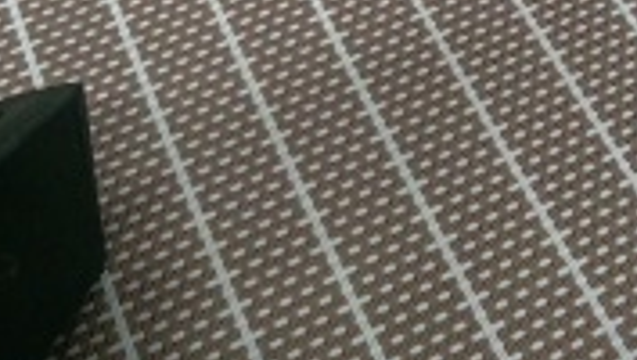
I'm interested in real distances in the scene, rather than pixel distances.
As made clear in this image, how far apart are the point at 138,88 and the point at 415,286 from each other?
0.05 m

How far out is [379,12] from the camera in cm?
10.9

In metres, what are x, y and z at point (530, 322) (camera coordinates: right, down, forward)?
(0.026, 0.017, 0.094)

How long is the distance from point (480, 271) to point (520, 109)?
2.3cm

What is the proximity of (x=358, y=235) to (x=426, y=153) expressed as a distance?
0.01 m

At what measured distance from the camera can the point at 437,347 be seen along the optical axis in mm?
94

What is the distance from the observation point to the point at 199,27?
111 millimetres

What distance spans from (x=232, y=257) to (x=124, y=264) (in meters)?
0.01

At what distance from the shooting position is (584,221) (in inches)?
3.81

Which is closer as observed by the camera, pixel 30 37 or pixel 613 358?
pixel 613 358

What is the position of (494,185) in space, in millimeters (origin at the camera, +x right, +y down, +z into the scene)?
(23, 1, 99)

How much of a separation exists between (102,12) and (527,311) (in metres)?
0.07

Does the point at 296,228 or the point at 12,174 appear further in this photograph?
the point at 296,228

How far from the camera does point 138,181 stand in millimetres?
105

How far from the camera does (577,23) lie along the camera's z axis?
105 mm

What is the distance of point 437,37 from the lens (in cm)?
10.7

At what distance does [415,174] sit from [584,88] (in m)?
0.03

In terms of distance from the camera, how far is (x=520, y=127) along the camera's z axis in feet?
0.33

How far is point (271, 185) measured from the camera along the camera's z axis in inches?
4.04

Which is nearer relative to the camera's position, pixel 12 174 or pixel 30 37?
pixel 12 174

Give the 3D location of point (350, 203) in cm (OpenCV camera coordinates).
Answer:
(0.4, 0.3, 10.1)
